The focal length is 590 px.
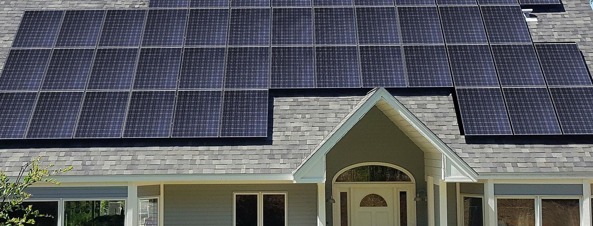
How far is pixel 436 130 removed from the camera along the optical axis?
13.5m

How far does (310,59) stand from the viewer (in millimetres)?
14852

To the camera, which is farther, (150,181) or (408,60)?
(408,60)

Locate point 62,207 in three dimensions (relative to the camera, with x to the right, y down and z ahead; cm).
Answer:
(-500, 201, 1256)

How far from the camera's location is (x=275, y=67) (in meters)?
14.6

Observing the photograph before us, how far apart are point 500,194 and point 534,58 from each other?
13.4 ft

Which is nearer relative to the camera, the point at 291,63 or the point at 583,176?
the point at 583,176

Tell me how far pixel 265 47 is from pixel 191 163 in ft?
12.9

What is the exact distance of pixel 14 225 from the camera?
32.0 ft

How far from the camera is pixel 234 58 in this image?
1482cm

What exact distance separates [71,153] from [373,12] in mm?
8566

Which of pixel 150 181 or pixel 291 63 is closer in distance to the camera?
pixel 150 181

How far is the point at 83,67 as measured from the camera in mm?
14625

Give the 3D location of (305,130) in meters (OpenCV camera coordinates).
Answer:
(0.20, 0.41, 13.49)

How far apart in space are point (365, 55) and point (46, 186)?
8.05 m

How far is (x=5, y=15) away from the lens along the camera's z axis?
1716cm

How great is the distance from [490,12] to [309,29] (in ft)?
16.4

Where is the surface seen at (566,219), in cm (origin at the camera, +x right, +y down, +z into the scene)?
(579, 229, 1265)

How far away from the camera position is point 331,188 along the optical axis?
1427cm

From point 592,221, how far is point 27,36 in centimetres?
1451

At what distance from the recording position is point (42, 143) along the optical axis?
1334cm
